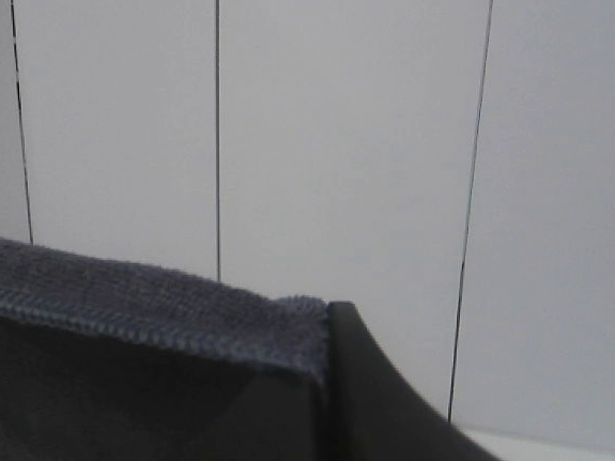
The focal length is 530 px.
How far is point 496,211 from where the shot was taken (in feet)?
2.176

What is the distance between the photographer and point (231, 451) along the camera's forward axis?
0.067 meters

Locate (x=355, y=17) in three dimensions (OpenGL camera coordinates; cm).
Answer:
(5.8, 25.5, -63.1)

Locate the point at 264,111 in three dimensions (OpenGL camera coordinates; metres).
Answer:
(-0.056, 0.156, -0.695)

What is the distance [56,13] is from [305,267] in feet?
1.602

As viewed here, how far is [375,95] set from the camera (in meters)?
0.652

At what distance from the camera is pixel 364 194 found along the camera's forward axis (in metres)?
0.695

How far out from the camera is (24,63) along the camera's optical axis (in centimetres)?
76.7

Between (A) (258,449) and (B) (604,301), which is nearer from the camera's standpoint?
(A) (258,449)

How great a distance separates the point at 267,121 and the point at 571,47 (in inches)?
14.57

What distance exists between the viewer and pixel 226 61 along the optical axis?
0.690 meters

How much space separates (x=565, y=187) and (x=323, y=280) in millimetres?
332

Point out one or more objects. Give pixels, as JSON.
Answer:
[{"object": "towel", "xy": [140, 296]}]

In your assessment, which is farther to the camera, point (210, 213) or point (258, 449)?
point (210, 213)

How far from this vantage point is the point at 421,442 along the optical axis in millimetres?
69

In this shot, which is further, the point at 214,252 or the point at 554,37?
the point at 214,252

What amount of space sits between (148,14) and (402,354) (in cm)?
57.8

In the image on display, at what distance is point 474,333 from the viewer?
72.3cm
